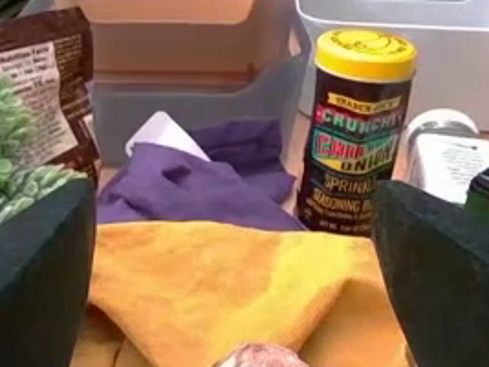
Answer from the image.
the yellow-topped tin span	4.7cm
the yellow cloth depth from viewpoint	24.6cm
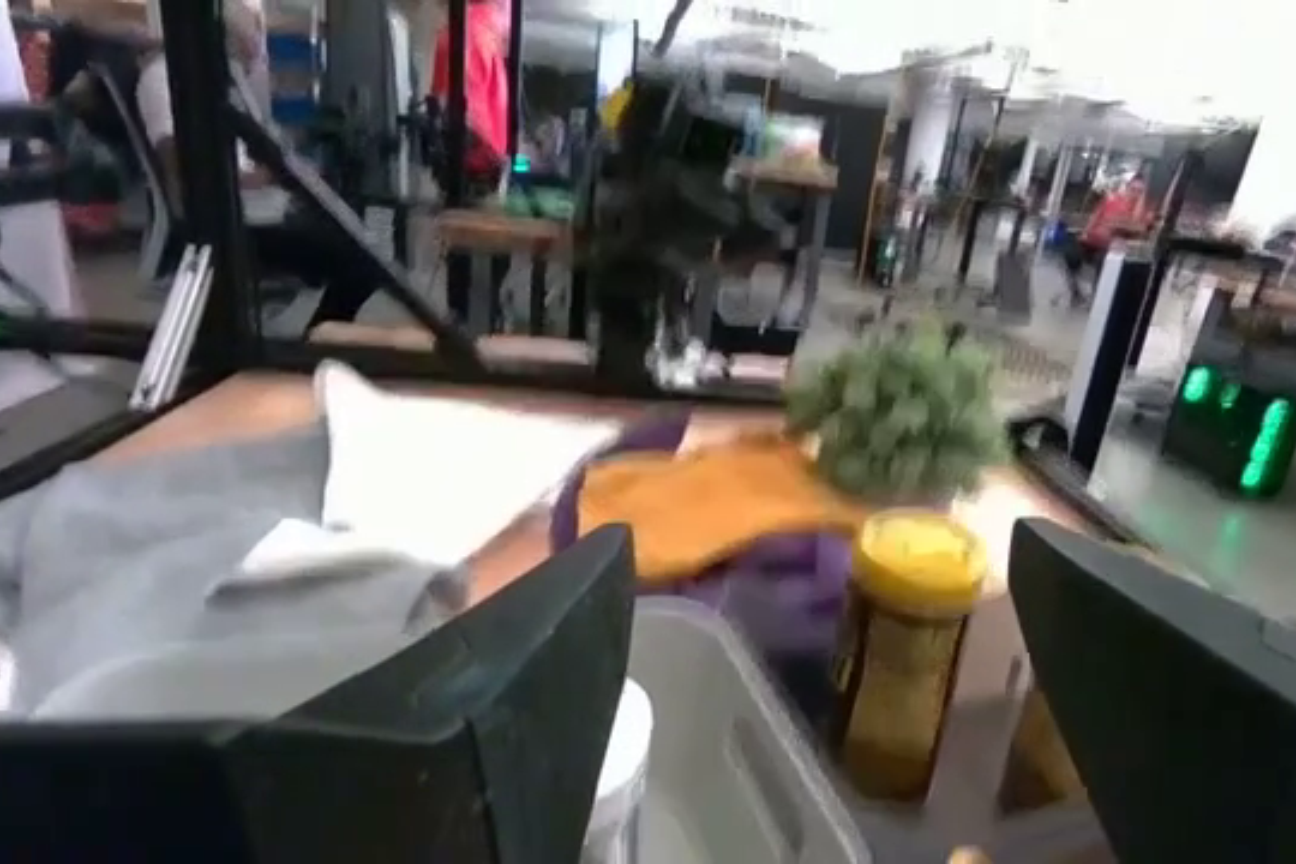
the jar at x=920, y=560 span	11.5cm
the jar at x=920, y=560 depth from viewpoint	28.1cm
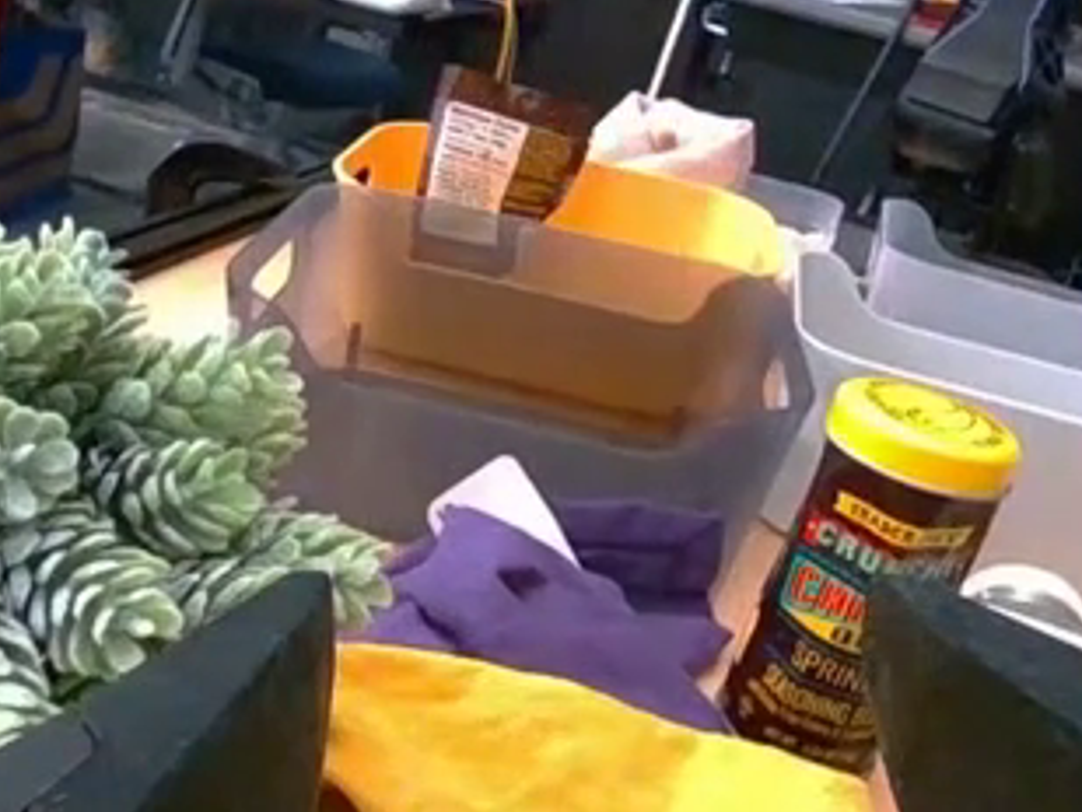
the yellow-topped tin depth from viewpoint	28.7cm
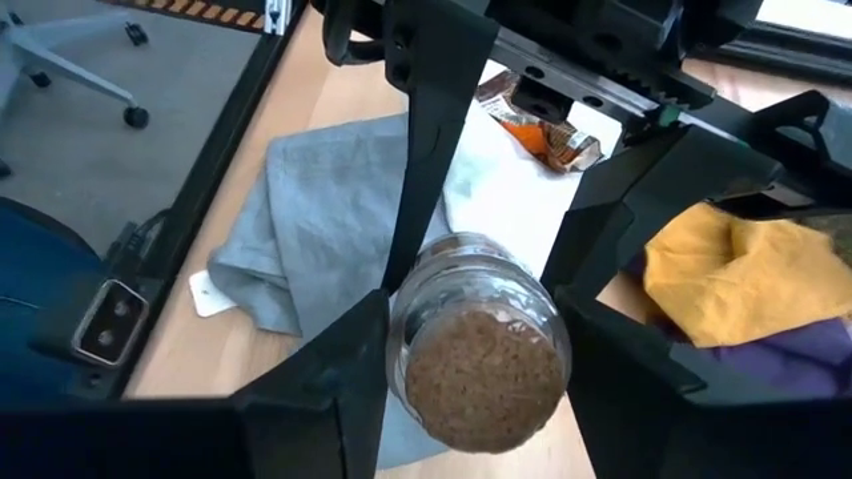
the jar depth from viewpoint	7.9cm
